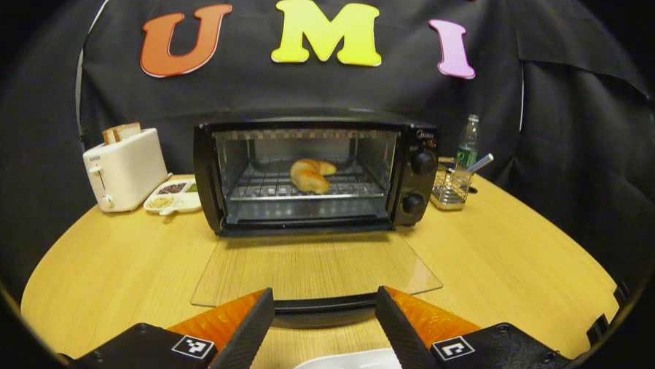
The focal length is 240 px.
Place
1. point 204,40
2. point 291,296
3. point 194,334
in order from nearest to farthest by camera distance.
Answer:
point 194,334
point 291,296
point 204,40

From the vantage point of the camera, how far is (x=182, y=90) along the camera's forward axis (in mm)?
521

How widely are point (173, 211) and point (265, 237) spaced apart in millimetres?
201

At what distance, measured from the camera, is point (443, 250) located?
0.999ft

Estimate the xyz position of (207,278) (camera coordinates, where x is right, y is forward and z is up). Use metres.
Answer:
(-0.152, 0.242, -0.133)

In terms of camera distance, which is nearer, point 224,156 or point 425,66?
point 224,156

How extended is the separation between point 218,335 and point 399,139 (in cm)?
29.9

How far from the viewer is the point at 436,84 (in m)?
0.629

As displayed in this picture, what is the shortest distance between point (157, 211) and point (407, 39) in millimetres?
848

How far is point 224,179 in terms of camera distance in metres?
0.302

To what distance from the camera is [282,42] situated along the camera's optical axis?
1.772 ft

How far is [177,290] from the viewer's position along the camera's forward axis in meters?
0.213

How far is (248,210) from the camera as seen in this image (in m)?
0.330

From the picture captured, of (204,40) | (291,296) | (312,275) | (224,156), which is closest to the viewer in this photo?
(291,296)

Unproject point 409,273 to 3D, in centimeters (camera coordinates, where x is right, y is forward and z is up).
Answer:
(10.6, 26.6, -12.8)

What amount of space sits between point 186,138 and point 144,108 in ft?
0.640

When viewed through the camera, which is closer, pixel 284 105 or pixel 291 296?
pixel 291 296

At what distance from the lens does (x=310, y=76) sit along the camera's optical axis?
586mm

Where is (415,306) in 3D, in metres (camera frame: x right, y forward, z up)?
(0.049, 0.106, -0.076)

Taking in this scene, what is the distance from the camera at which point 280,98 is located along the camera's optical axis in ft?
1.943

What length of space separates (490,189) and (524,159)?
45.1cm

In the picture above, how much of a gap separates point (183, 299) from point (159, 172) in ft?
1.351

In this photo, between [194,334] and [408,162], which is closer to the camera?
[194,334]
